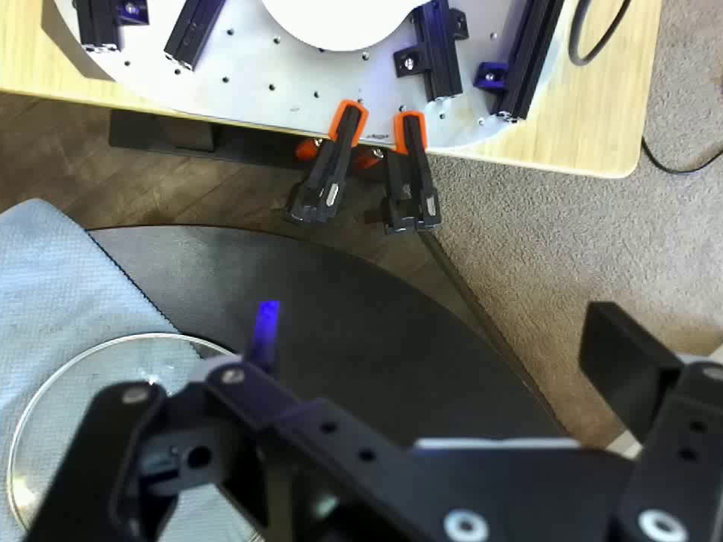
- line length the spot at pixel (x=581, y=291) to the spot at pixel (x=708, y=439) (m): 1.44
- sensor-to-spot at pixel (x=581, y=291) distance (m): 1.44
- farthest of the spot at pixel (x=559, y=409) and the spot at pixel (x=717, y=420): spot at pixel (x=559, y=409)
- depth of the spot at pixel (x=487, y=169) (m): 1.37
- straight-line distance the spot at pixel (x=487, y=169) to the spot at pixel (x=663, y=71) (m): 0.52
- which farther the spot at pixel (x=663, y=71) vs the spot at pixel (x=708, y=439): spot at pixel (x=663, y=71)
- depth of the spot at pixel (x=667, y=149) (m): 1.45
